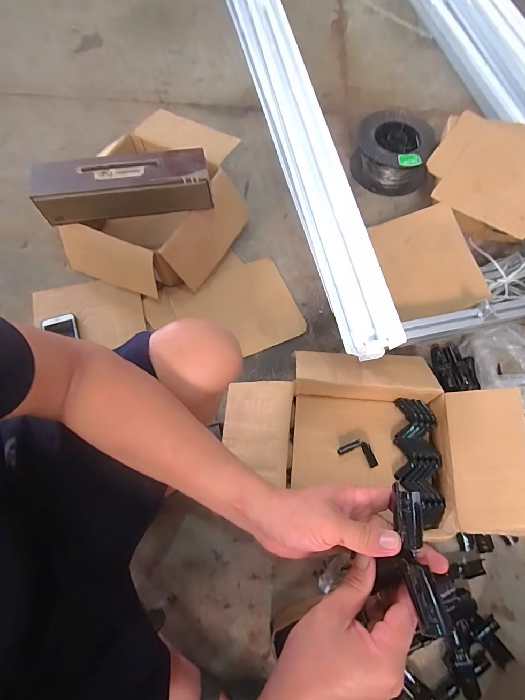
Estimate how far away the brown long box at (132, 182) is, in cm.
82.5
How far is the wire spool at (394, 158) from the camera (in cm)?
108.8
